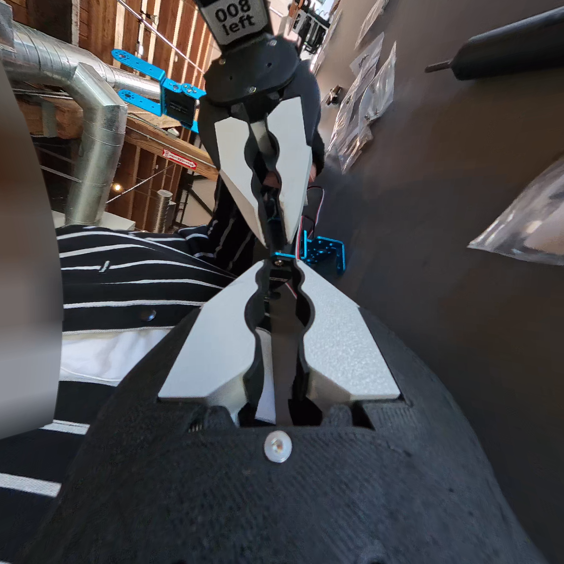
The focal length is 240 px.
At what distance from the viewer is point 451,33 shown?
0.494 ft

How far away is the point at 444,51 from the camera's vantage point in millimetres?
150

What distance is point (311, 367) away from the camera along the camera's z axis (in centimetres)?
7.1

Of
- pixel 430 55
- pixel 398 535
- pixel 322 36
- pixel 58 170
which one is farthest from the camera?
pixel 322 36

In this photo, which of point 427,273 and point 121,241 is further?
point 121,241

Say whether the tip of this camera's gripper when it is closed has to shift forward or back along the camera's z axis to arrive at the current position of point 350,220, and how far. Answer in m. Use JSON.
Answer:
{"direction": "forward", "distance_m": 0.040}

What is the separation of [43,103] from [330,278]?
3.30 meters

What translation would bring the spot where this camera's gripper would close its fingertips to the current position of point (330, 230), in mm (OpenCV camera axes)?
(47, -35, 67)

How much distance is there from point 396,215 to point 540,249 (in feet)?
0.28

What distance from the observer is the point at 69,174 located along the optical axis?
2797 millimetres

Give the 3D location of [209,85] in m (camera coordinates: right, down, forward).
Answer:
(-0.054, -0.148, 0.178)

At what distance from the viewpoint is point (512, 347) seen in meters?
0.07

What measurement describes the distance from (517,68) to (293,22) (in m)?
4.55

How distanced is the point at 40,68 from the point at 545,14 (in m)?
3.06

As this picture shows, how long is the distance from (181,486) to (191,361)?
0.03 meters

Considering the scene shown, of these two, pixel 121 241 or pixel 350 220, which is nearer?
pixel 350 220

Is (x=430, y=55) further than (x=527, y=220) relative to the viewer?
Yes

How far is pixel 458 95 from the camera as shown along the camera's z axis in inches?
5.05

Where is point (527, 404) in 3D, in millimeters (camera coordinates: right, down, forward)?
(70, 35, 68)

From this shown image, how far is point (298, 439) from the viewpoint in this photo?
2.02 inches

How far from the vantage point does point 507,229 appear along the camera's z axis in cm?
7.6

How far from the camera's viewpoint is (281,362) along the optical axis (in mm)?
227

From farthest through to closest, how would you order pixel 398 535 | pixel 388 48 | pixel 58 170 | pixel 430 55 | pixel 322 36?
1. pixel 322 36
2. pixel 58 170
3. pixel 388 48
4. pixel 430 55
5. pixel 398 535

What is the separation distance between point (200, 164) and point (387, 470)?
3887 mm

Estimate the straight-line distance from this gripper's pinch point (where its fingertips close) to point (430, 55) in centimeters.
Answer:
17.7

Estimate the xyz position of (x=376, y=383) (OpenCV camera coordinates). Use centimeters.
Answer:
(2.7, 2.9, 6.7)

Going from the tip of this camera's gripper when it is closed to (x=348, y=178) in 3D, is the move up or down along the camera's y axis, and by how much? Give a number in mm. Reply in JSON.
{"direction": "up", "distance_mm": 82}
